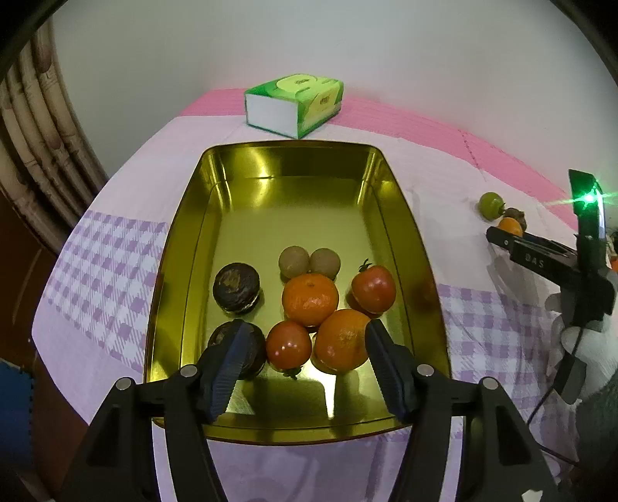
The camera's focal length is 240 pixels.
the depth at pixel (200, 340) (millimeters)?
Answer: 159 millimeters
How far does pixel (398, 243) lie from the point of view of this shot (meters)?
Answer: 0.192 meters
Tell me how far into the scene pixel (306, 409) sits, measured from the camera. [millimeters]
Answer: 139 millimeters
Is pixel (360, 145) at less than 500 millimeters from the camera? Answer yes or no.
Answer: Yes
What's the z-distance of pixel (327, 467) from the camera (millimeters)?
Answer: 117 millimeters
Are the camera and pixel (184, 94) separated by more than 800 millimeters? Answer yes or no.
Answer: No
